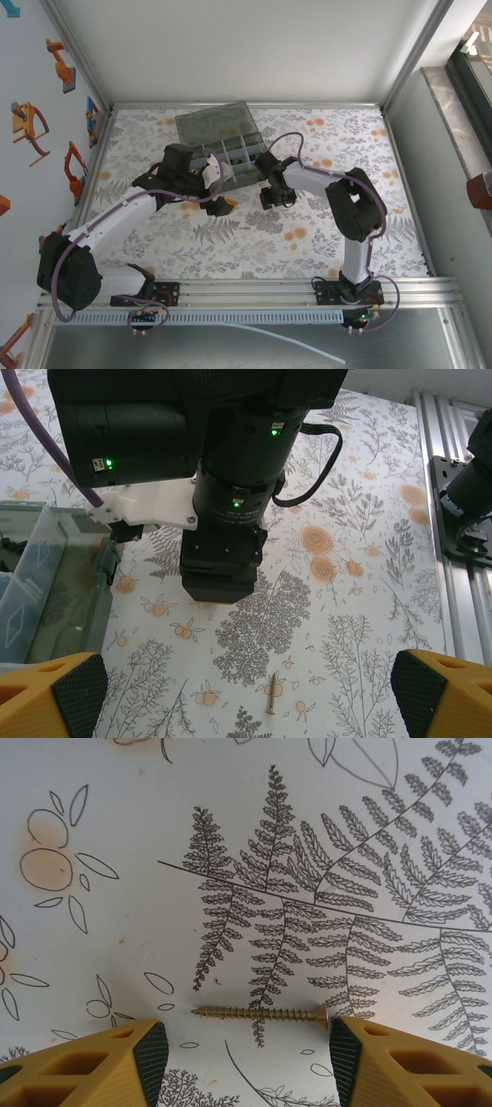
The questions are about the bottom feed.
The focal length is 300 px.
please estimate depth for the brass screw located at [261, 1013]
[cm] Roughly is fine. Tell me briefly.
The brass screw located at [261, 1013] lies at roughly 9cm from the camera.

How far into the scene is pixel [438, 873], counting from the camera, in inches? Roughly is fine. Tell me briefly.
From where the picture was taken, pixel [438, 873] is about 3in away.

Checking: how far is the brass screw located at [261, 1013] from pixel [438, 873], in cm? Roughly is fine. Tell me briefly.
Taking depth into account, the brass screw located at [261, 1013] and pixel [438, 873] are 6cm apart.

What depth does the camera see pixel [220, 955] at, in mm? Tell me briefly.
The distance between the lens and pixel [220, 955] is 84mm.

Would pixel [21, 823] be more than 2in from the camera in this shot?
Yes.

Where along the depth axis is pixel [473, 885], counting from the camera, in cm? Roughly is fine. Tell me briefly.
Measured from the camera, pixel [473, 885] is 8cm away.

